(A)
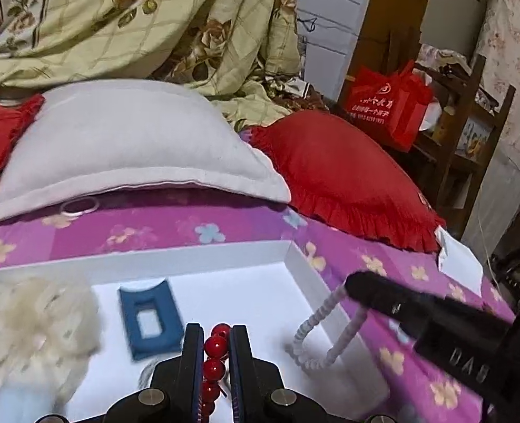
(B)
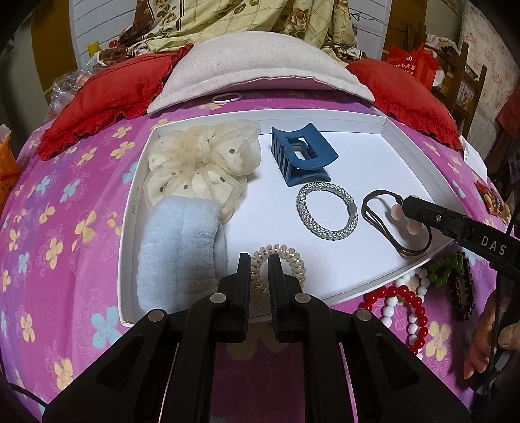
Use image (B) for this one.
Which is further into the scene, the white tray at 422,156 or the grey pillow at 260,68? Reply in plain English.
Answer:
That's the grey pillow.
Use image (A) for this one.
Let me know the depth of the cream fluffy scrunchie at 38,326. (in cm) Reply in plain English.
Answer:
About 19.8 cm.
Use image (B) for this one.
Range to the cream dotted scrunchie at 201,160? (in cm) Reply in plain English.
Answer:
It's roughly 15.9 cm from the lens.
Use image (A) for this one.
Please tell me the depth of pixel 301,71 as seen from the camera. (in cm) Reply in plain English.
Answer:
Looks like 119.4 cm.
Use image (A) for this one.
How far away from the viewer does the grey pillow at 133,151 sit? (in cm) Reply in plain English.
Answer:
Maybe 37.4 cm.
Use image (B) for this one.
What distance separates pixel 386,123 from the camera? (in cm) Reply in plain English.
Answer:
24.4 cm.
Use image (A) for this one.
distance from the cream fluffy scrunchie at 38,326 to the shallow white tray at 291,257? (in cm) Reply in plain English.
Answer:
It's about 27.8 cm.
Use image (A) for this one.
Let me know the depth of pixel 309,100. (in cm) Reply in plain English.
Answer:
106.0 cm or so.
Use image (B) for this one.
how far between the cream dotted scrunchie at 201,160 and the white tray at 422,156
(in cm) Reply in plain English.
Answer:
It comes to 27.6 cm.
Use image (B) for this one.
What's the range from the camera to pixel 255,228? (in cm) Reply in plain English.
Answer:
It's 15.7 cm away.
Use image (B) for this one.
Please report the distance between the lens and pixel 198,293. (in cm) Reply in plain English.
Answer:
Pixel 198,293 sits about 9.7 cm away.
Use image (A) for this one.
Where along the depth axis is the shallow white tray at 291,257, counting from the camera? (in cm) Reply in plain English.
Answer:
37.9 cm, roughly.
